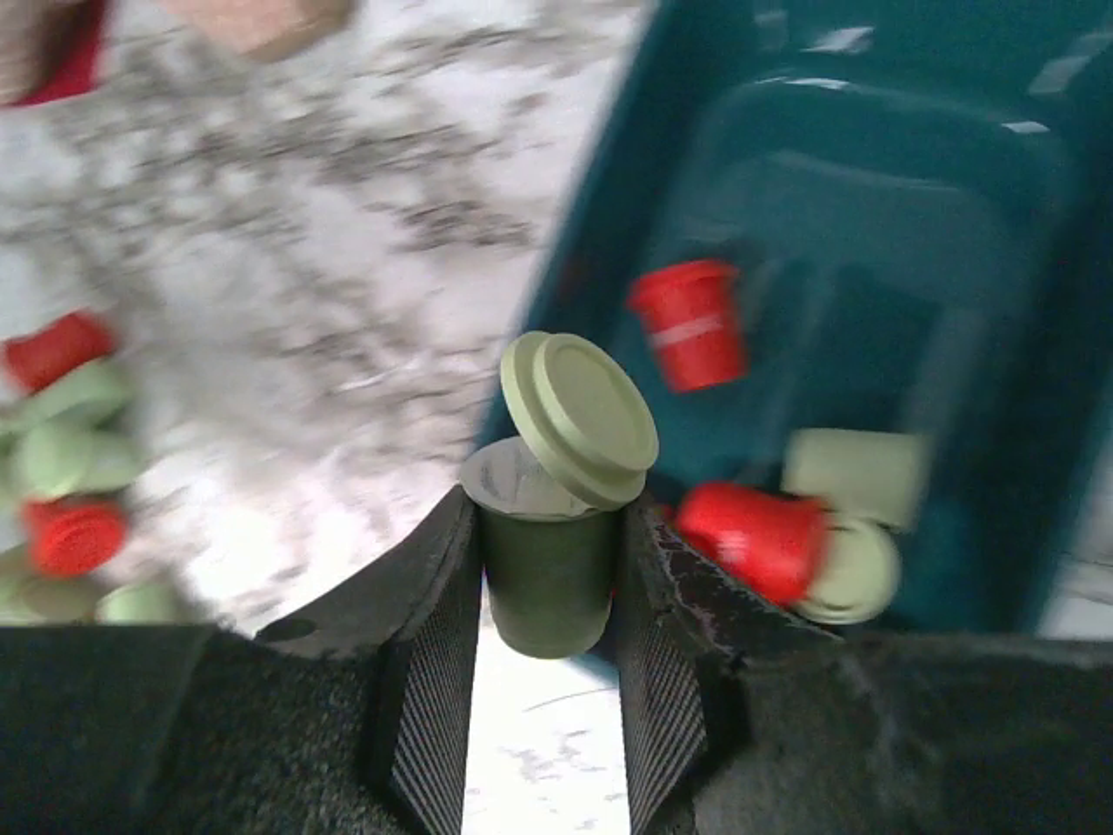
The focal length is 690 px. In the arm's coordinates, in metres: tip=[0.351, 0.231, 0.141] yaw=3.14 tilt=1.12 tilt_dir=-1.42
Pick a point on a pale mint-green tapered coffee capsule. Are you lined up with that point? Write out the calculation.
Pale mint-green tapered coffee capsule: pixel (63, 460)
Going straight down, the gripper lands at: (642, 534)
Error right in the image ≈ -0.250 m
Error up in the image ≈ 0.035 m
Image right, in the arm's axes = (cos(yaw), sin(yaw)) = (cos(3.14), sin(3.14)) = (-1.000, 0.002)
Image up, in the arm's axes = (-sin(yaw), cos(yaw)) = (-0.002, -1.000)
Move = error right × image right + error up × image up = -0.250 × (-1.000, 0.002) + 0.035 × (-0.002, -1.000) = (0.250, -0.036) m
New position = tip + move = (0.351, 0.231) + (0.250, -0.036) = (0.601, 0.195) m
Distance to move = √(0.250² + (-0.036)²) = 0.253 m
Lined up (within 0.02 m)? 0.253 ≥ 0.02, so no
